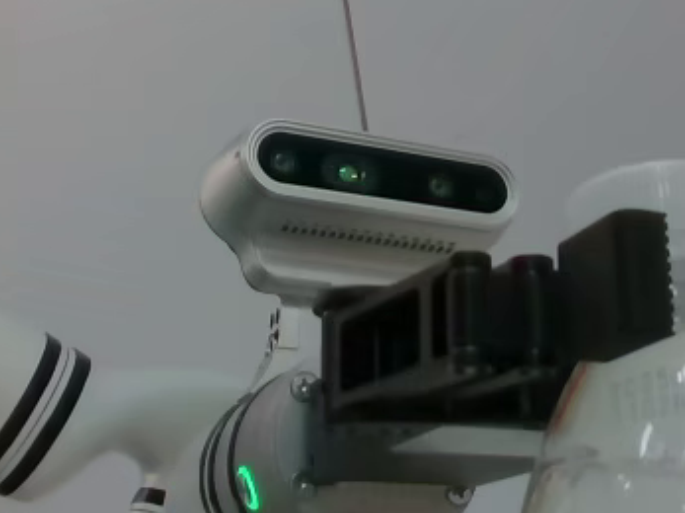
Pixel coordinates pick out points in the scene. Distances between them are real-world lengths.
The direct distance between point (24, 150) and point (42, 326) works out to 4.4 inches.
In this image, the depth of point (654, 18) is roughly 31.5 inches.
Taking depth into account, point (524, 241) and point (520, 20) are 5.8 inches apart.
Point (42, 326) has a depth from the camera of 30.5 inches.
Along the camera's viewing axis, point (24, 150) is 30.2 inches out.
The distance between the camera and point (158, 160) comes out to 30.6 inches.
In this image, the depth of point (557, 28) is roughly 31.3 inches.
